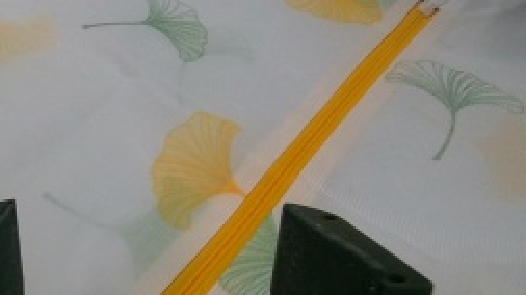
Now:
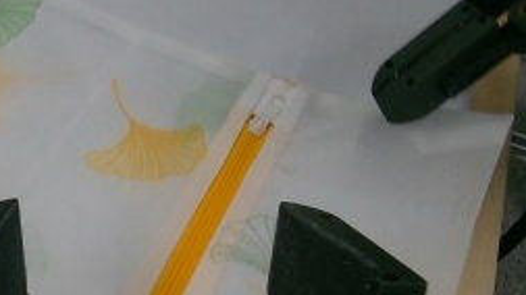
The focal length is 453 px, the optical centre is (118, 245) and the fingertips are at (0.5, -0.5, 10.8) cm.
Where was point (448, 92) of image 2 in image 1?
out of view
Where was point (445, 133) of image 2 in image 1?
out of view
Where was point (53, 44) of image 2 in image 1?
out of view
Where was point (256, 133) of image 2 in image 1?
[425, 13]
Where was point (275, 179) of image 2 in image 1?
[436, 52]
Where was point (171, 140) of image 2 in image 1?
[354, 4]
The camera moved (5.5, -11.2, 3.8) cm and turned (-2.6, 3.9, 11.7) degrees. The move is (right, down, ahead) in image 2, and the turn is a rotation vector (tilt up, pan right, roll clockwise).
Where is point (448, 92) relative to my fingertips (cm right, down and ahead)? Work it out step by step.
In image 1: out of view, so can't triangulate
Estimated depth ≈ 16.6 cm
Right of the camera = (x - centre x) · depth / focal length = (448 - 118) · 16.6 / 453 = 12.1 cm
Down from the camera = (y - centre y) · depth / focal length = (92 - 245) · 16.6 / 453 = -5.6 cm
From the fingertips = (right, down, depth) - fingertips = (12.1, -5.6, 16.6) - (0.5, -0.5, 10.8) = (11.6, -5.1, 5.8) cm
Is that point where the fingertips would close? no
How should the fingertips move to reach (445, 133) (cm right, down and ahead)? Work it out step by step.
In image 1: out of view, so can't triangulate
Estimated depth ≈ 20.0 cm
Right of the camera ≈ 14.6 cm
Down from the camera ≈ -5.0 cm
From the fingertips = (right, down, depth) - fingertips = (14.6, -5.0, 20.0) - (0.5, -0.5, 10.8) = (14.1, -4.5, 9.2) cm
Is that point where the fingertips would close? no
